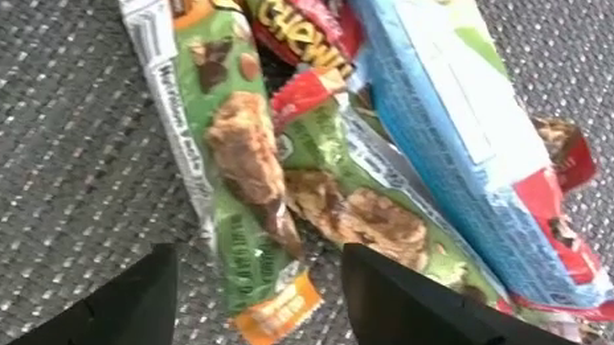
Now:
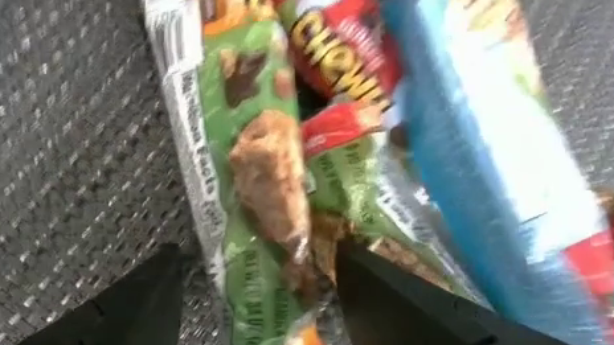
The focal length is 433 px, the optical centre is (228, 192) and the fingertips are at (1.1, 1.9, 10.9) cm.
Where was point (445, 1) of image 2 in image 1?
out of view
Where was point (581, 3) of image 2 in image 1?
out of view
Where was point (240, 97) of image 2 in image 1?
[211, 82]
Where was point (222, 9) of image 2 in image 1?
[189, 5]
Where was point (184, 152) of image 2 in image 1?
[172, 136]
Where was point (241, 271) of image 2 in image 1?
[228, 233]
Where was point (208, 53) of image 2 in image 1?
[181, 45]
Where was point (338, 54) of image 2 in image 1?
[300, 29]
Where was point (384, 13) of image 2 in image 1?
out of view
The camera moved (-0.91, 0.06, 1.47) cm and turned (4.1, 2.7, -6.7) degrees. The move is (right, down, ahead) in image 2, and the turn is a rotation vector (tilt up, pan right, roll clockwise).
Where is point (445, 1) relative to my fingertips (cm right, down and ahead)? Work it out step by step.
In image 1: out of view, so can't triangulate
Depth by eye ≈ 9.7 cm
Right of the camera = (x − centre x) × depth / focal length = (445 − 228) × 9.7 / 433 = 4.9 cm
Down from the camera = (y − centre y) × depth / focal length = (1 − 192) × 9.7 / 433 = -4.3 cm
From the fingertips = (right, down, depth) − fingertips = (4.9, -4.3, 9.7) − (1.1, 1.9, 10.9) = (3.8, -6.2, -1.2) cm
Between the fingers? no
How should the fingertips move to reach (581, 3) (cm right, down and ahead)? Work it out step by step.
In image 1: out of view, so can't triangulate
Depth by eye ≈ 16.6 cm
Right of the camera ≈ 13.8 cm
Down from the camera ≈ -7.4 cm
From the fingertips = (right, down, depth) − fingertips = (13.8, -7.4, 16.6) − (1.1, 1.9, 10.9) = (12.7, -9.3, 5.7) cm
Between the fingers? no
